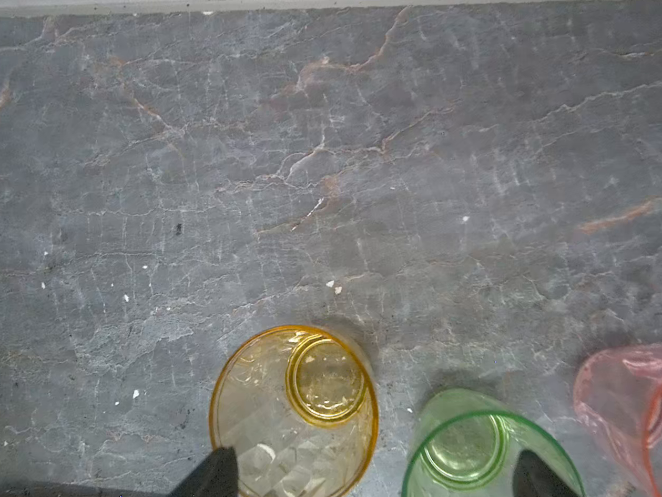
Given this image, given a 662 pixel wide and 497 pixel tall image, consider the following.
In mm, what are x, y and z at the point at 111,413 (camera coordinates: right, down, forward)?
(-165, 118, 292)

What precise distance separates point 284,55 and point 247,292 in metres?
0.180

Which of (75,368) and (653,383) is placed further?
(75,368)

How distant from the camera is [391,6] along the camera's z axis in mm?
287

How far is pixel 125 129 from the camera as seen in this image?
0.320 m

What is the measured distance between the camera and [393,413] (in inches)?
9.73

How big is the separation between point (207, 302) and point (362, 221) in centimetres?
13.2

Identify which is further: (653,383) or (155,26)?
(155,26)

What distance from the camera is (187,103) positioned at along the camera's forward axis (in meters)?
0.312

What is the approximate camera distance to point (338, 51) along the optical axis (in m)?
0.291

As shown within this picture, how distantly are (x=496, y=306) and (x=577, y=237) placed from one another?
0.248ft

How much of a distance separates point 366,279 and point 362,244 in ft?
0.081

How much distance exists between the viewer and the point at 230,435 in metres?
0.189

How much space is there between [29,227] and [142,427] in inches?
7.13

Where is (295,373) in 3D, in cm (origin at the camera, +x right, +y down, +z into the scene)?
(-2.4, 8.6, 26.4)

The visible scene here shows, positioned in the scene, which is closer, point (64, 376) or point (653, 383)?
point (653, 383)

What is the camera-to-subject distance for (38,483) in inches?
11.72

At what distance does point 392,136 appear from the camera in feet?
0.894

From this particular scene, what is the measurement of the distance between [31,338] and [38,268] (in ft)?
0.170

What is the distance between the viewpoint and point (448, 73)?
26.9cm

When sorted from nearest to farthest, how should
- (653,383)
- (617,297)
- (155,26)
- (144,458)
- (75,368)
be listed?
(653,383) → (617,297) → (144,458) → (75,368) → (155,26)

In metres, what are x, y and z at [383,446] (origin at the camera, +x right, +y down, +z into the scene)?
(0.039, 0.133, 0.246)

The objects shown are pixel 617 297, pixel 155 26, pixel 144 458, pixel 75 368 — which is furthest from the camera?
pixel 155 26
